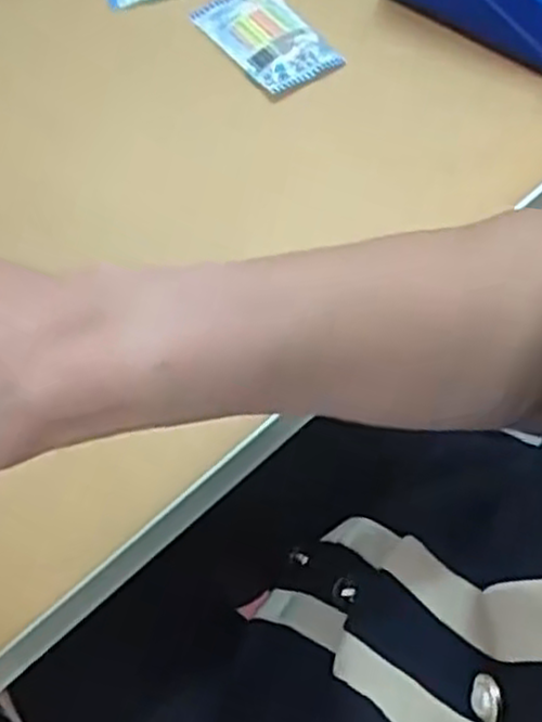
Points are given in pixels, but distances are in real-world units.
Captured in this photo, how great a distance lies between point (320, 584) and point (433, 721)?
0.577 ft

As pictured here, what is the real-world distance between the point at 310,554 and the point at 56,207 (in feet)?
1.00

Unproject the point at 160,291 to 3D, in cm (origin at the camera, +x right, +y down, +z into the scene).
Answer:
(-3.3, -2.1, 23.3)

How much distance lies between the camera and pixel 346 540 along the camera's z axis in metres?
0.48

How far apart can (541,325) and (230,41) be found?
1.149 feet

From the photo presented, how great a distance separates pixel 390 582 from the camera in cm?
36.8

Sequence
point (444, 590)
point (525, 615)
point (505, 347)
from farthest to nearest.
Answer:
1. point (444, 590)
2. point (505, 347)
3. point (525, 615)

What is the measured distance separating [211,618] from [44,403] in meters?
0.34

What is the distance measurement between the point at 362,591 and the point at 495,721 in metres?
0.11

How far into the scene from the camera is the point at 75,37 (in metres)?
0.57

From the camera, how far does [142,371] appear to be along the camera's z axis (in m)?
0.22

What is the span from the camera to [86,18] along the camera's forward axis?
573 mm

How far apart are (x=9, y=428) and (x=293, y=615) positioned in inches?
11.20

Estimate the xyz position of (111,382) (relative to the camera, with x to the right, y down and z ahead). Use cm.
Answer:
(-4.4, 0.6, 21.5)

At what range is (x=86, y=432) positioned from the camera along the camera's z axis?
0.733 ft

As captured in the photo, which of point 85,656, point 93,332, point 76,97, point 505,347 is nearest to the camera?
point 93,332

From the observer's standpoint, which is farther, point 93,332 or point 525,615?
point 525,615

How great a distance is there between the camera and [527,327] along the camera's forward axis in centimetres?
31.8

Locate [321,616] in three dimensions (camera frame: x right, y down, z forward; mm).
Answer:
(26, 133, 417)

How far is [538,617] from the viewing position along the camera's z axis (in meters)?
0.26

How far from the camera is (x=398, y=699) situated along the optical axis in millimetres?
294

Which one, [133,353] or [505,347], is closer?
[133,353]

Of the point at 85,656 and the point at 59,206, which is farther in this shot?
the point at 59,206
